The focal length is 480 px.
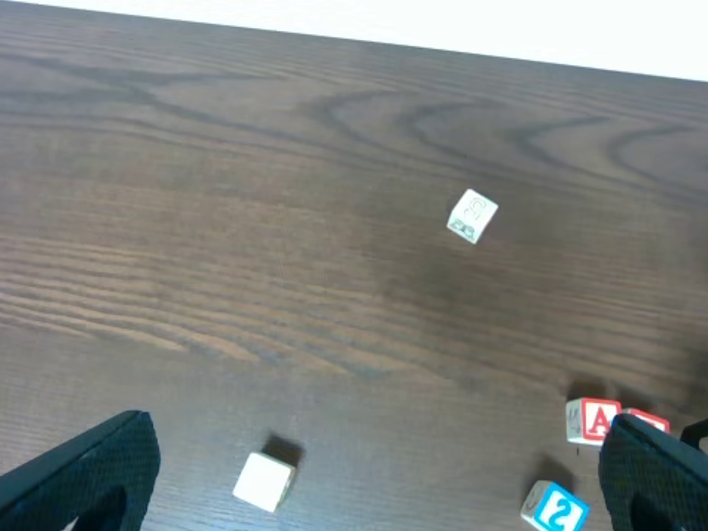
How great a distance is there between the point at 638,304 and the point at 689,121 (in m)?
0.215

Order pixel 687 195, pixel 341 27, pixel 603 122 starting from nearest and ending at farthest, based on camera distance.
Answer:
pixel 687 195 < pixel 603 122 < pixel 341 27

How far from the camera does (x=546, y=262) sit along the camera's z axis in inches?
16.54

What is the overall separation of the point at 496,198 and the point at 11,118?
1.576 ft

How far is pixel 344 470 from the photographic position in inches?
14.26

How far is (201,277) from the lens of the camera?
1.384ft

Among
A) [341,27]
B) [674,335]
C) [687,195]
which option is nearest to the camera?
[674,335]

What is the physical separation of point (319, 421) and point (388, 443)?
0.185 ft

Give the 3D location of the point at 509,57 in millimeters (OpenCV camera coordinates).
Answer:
(166, -222, 507)

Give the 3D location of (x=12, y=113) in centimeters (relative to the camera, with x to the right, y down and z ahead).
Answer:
(-33.8, -15.0, 49.1)

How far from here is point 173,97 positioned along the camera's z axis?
49.5 centimetres

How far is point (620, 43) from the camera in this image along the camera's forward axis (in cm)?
49.2

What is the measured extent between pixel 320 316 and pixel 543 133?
0.932 feet

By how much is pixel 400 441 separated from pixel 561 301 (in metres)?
0.180

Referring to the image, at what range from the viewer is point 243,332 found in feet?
1.322

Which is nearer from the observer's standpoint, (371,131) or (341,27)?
(371,131)

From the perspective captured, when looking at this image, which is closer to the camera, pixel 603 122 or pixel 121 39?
pixel 603 122

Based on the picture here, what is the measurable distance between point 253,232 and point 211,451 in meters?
0.184

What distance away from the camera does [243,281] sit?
0.420 meters

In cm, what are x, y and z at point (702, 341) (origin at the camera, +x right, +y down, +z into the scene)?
(29.4, 6.4, 39.1)

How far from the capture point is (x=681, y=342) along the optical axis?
39.1 centimetres

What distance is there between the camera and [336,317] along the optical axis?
406 mm

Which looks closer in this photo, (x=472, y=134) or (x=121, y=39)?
(x=472, y=134)
